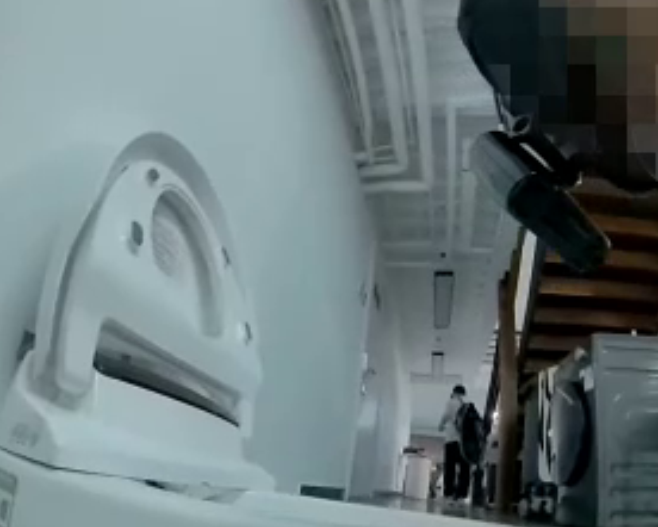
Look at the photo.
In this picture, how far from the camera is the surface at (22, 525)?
Approximately 0.6 feet
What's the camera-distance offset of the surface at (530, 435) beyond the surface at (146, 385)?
Approximately 5.6 feet
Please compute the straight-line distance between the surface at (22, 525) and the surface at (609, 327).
Approximately 12.0 feet
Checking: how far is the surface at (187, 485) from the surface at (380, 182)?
Approximately 8.8 feet
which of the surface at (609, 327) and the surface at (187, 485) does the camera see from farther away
The surface at (609, 327)
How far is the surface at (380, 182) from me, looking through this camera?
Approximately 9.2 feet
